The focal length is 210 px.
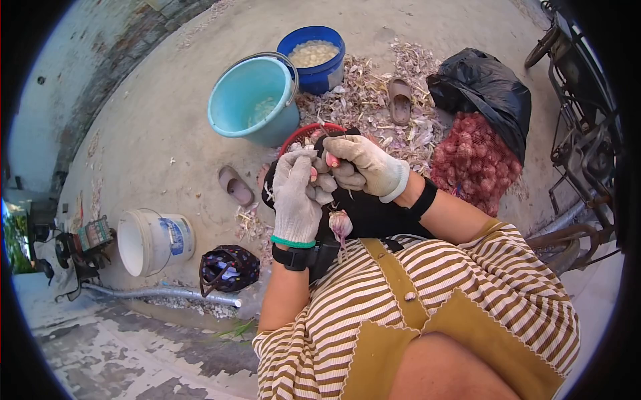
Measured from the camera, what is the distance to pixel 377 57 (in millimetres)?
786

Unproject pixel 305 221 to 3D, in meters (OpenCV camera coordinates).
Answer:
(-0.015, 0.025, 0.285)

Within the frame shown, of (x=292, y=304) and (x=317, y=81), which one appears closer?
(x=292, y=304)

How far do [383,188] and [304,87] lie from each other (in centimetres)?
66.5

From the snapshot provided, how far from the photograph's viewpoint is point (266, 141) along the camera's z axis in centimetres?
76.2

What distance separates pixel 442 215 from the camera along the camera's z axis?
259 mm

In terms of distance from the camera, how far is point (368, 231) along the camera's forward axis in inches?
16.09

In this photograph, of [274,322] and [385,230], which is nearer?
[274,322]

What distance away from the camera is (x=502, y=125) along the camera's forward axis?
1.470ft

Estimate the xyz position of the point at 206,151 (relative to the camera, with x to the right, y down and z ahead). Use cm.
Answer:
(-56.7, -26.7, 93.3)

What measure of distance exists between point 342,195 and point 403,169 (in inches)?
6.68

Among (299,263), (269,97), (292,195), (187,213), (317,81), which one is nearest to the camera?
(292,195)

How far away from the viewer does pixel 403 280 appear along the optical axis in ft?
0.68

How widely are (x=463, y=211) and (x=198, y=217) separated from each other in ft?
3.56

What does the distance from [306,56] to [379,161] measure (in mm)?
691

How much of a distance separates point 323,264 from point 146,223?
2.548 feet

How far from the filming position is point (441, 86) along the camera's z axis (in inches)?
22.76

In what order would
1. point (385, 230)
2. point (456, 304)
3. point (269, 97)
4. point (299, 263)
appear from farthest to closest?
point (269, 97)
point (385, 230)
point (299, 263)
point (456, 304)

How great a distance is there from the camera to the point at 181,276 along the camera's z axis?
94.5 centimetres

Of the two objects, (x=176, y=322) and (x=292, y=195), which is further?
(x=176, y=322)

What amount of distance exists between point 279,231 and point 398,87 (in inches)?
30.91

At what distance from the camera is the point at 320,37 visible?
65.1 cm

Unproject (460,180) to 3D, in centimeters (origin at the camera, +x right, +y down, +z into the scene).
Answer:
(56.1, -8.8, 65.6)
